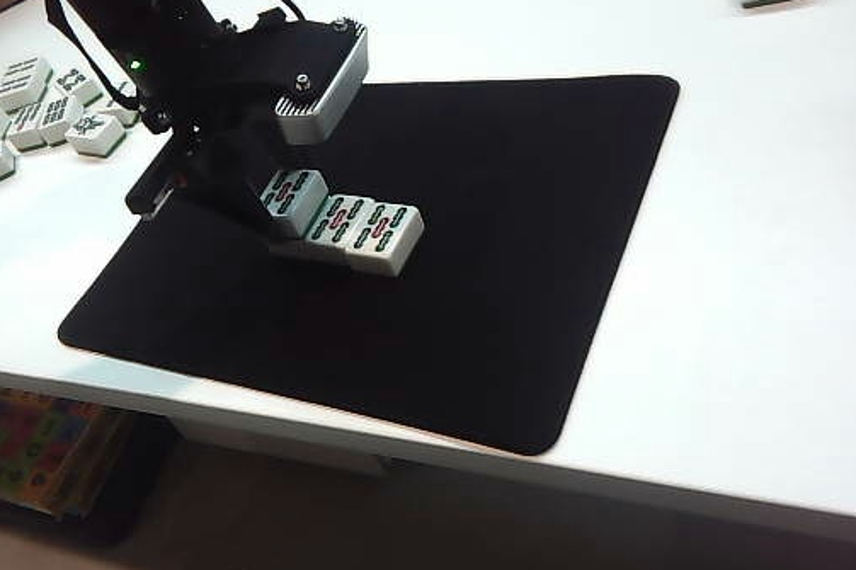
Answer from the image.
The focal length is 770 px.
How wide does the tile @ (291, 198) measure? 3.6 cm.
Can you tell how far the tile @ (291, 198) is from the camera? 48.8 cm.
